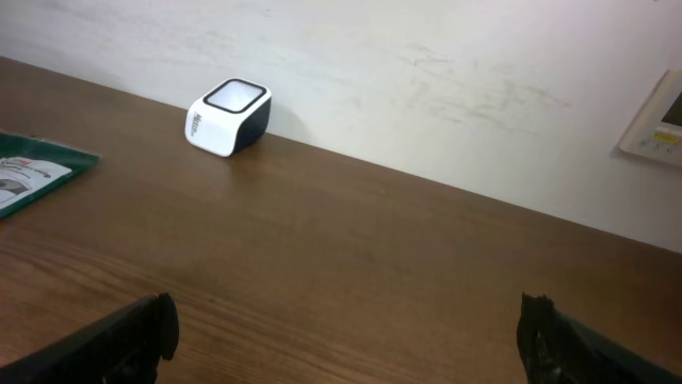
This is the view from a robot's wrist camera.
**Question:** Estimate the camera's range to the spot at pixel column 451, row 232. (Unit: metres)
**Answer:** 0.49 metres

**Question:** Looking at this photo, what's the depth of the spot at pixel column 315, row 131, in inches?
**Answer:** 25 inches

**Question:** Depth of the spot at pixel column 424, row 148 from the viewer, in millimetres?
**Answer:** 602 millimetres

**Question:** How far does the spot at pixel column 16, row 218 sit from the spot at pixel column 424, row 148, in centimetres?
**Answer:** 54 centimetres

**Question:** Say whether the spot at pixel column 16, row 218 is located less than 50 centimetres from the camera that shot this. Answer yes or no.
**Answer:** yes

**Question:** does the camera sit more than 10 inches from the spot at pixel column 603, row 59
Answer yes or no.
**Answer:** yes

